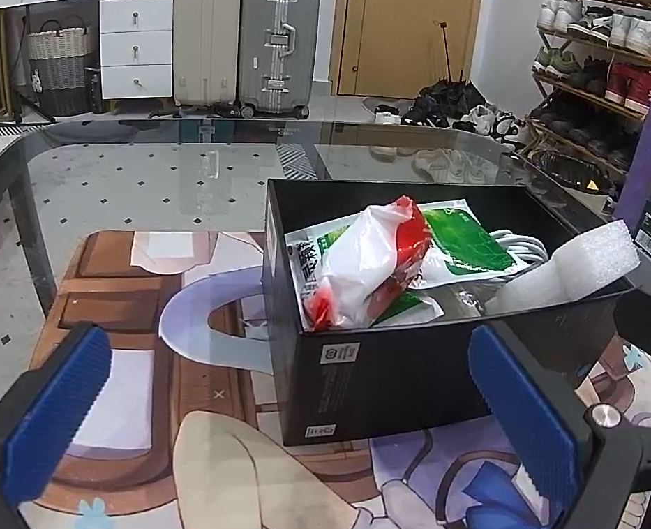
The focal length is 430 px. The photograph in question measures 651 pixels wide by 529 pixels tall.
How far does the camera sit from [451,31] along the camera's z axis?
2.284 metres

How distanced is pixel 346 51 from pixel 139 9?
1.215m

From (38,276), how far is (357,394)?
25.7 centimetres

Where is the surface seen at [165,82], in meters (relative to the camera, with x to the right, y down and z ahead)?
(-0.724, -0.812, 1.722)

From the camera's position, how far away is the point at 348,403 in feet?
0.544

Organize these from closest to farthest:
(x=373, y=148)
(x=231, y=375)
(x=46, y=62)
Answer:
(x=231, y=375) → (x=373, y=148) → (x=46, y=62)

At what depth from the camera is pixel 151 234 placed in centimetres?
29.8

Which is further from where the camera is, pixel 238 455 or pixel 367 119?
pixel 367 119

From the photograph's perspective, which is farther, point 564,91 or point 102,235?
point 564,91

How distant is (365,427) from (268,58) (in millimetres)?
1850

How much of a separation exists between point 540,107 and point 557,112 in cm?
12.9

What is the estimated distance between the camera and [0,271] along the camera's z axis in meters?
0.267

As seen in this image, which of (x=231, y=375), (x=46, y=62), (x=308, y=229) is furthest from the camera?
(x=46, y=62)

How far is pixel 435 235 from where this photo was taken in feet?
0.716

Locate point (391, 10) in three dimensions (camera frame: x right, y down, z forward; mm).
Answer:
(407, -1439, 2141)

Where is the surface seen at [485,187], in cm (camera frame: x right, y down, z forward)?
(10.4, -4.7, 26.0)

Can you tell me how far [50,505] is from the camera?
130 millimetres

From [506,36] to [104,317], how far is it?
2.626 meters

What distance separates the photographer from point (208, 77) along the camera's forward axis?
1746 mm

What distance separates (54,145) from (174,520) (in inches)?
20.21

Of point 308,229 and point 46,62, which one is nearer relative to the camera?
point 308,229

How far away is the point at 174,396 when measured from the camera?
192mm

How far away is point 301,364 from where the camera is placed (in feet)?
0.478
